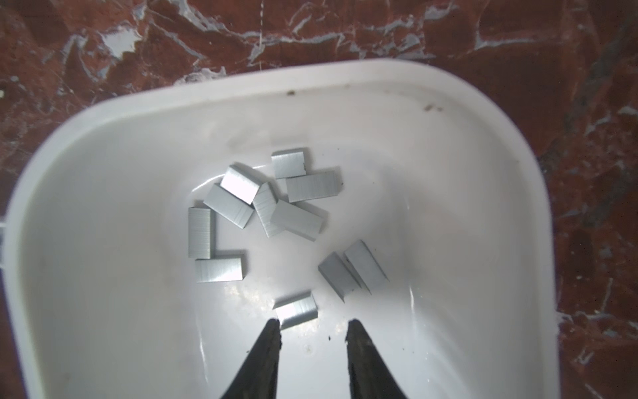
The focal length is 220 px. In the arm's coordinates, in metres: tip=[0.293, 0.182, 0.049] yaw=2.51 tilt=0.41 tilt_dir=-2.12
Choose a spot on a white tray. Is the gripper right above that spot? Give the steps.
White tray: pixel (103, 138)
Where the gripper would land: (310, 289)
Error right in the image ≈ -0.062 m
Error up in the image ≈ 0.070 m
Image right, in the arm's axes = (cos(yaw), sin(yaw)) = (cos(2.51), sin(2.51)) = (-0.807, 0.590)
Image up, in the arm's axes = (-sin(yaw), cos(yaw)) = (-0.590, -0.807)
Move = error right × image right + error up × image up = -0.062 × (-0.807, 0.590) + 0.070 × (-0.590, -0.807) = (0.009, -0.093) m
New position = tip + move = (0.293, 0.182) + (0.009, -0.093) = (0.302, 0.089) m
Distance to move = √(0.009² + (-0.093)²) = 0.093 m
Lined up (within 0.02 m)? 0.093 ≥ 0.02, so no
